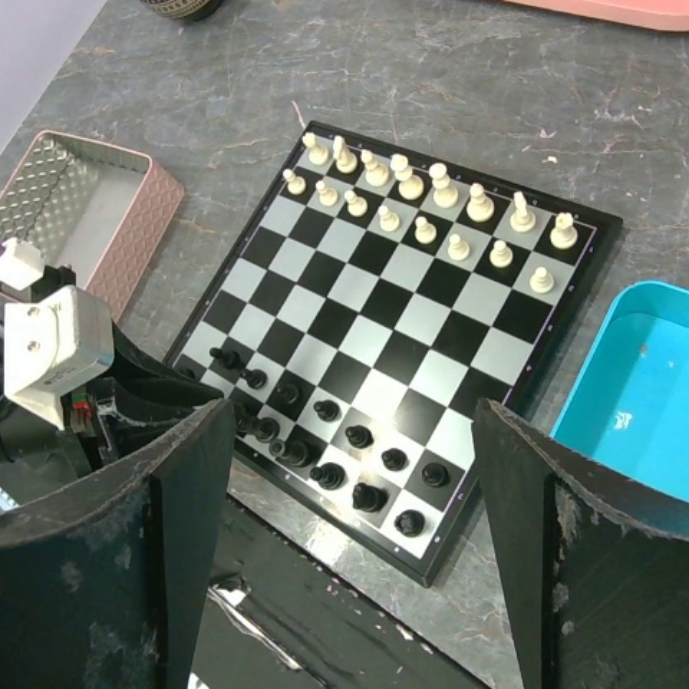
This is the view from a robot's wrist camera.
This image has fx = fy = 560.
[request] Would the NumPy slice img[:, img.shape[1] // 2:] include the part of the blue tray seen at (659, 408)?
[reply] Yes.
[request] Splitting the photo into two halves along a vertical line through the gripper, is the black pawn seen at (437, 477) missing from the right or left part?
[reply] Left.
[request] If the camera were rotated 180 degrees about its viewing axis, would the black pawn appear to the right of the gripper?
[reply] No.
